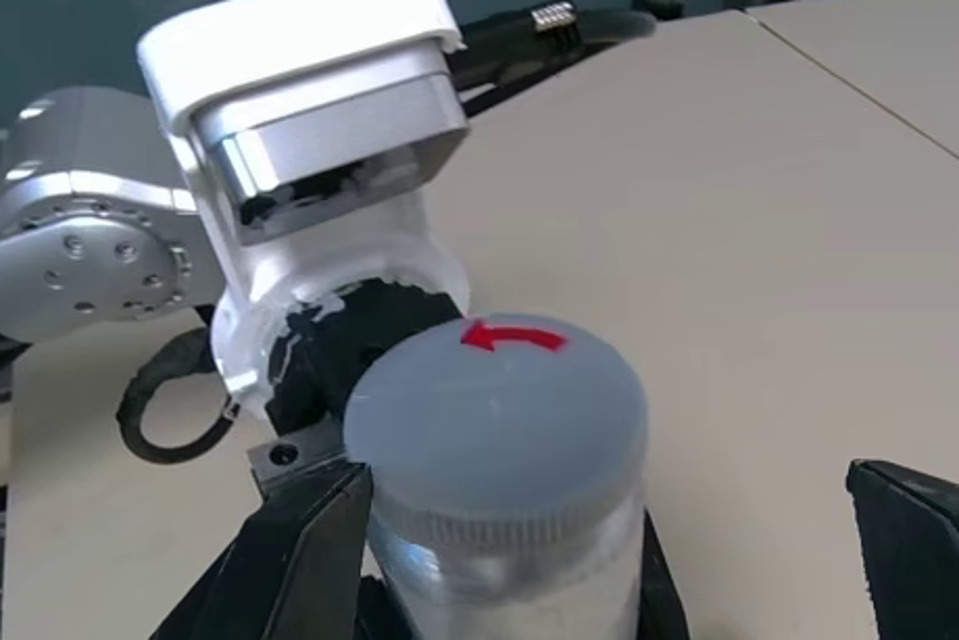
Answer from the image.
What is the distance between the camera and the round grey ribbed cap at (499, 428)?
12.2 cm
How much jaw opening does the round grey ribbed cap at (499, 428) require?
4.6 cm
